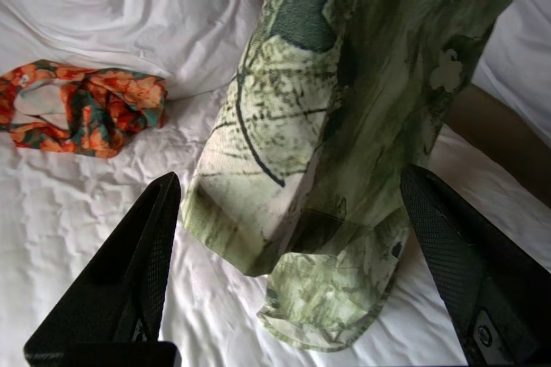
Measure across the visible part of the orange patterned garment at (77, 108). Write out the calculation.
Actual span: about 20.8 cm
Edge pixels: (72, 152), (82, 68)
Span in pixels = sqrt((82 - 72)^2 + (152 - 68)^2) = 85 px
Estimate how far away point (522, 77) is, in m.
1.05
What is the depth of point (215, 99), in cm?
90.9
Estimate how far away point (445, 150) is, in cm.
73.9
